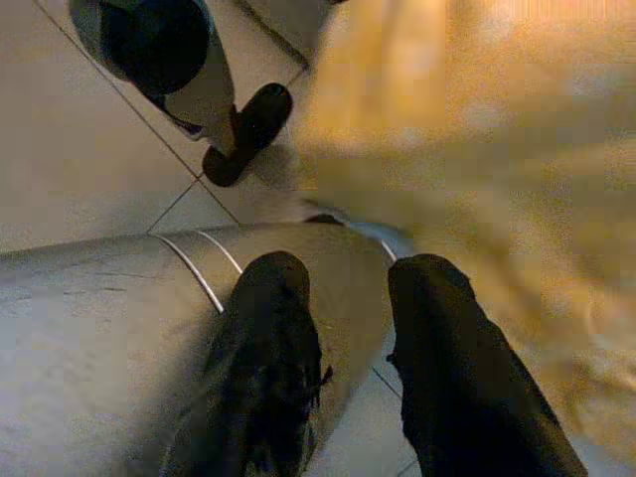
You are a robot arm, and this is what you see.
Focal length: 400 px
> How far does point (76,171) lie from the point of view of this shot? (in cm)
66.5 cm
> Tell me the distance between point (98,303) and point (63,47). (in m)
0.754 m
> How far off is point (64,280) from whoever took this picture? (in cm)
9.3 cm
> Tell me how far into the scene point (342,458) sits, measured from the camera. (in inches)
23.6 in
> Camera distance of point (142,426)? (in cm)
8.0 cm
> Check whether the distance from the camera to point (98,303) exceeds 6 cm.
yes
